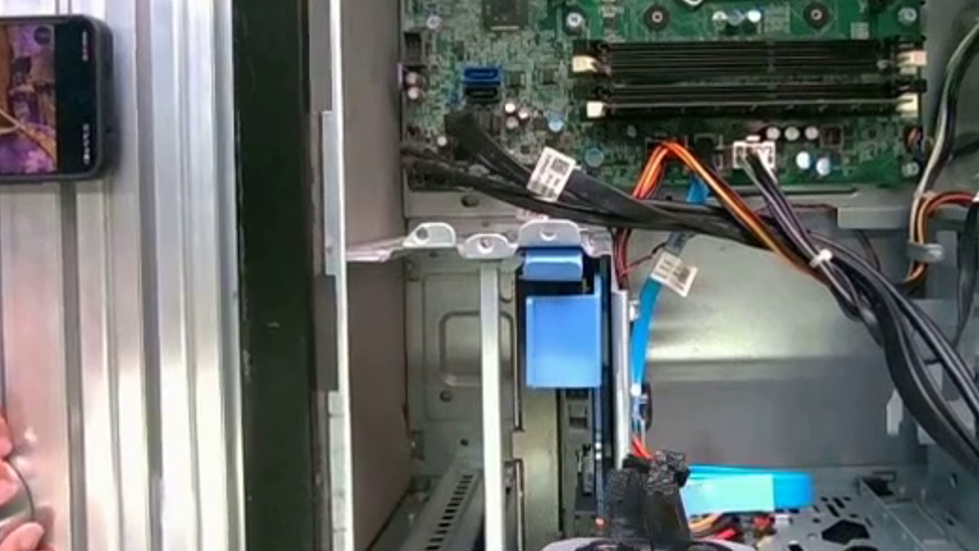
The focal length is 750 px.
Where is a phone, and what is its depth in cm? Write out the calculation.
Position in the image: (49, 59)
Edges: (51, 17), (51, 180)
Size in pixels = 180 - 17 = 163 px
Real size ≈ 7.9 cm
Distance from the camera = focal length * real size / size in pixels = 750 * 7.9 / 163 = 36.3 cm
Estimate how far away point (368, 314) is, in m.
0.306
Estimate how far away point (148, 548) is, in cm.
37.4
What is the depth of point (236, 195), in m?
0.196
